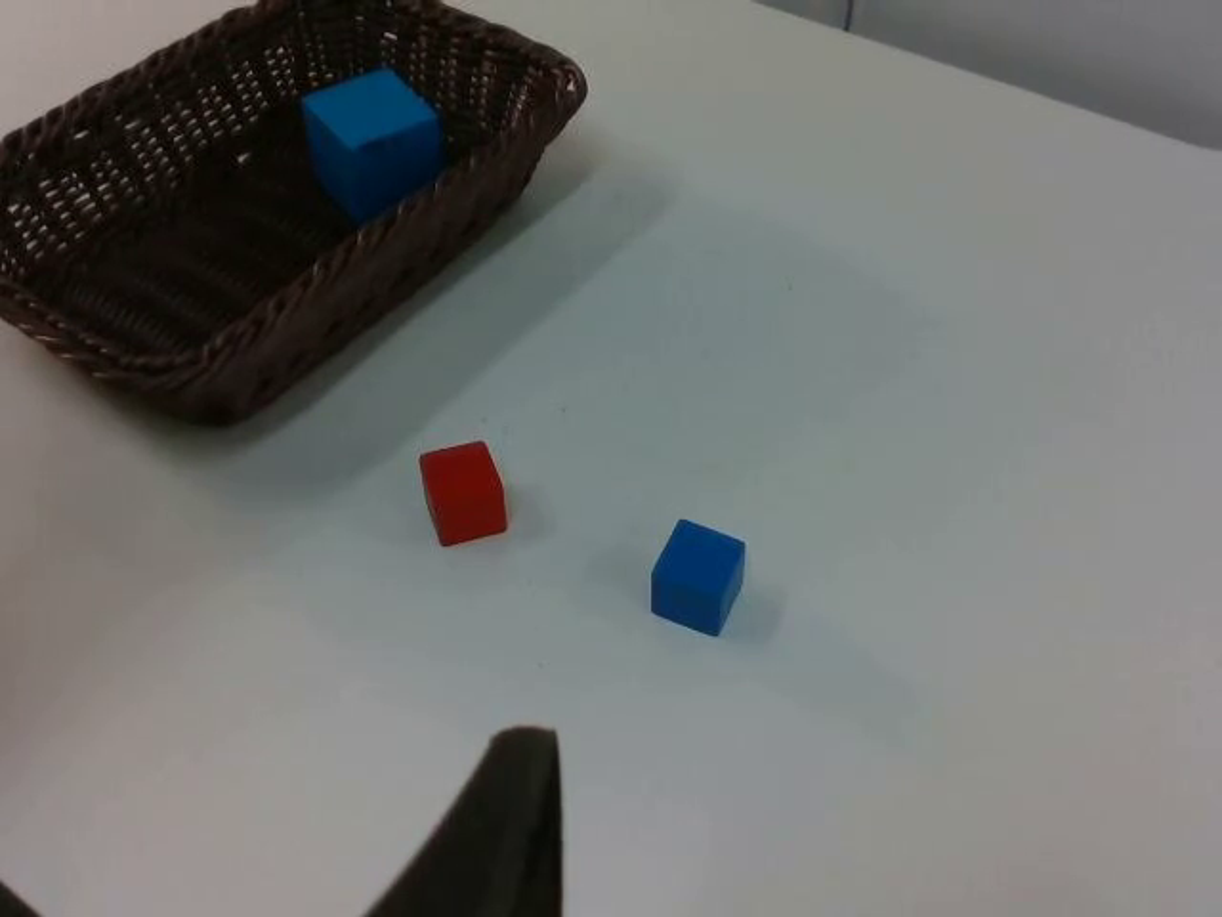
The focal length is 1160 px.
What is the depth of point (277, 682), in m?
0.44
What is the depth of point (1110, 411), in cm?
53.4
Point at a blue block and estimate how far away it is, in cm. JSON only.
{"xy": [375, 134], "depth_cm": 56.0}
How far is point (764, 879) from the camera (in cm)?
39.1
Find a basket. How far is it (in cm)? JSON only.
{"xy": [180, 258], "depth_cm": 58.9}
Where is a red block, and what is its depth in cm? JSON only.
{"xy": [464, 491], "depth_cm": 46.2}
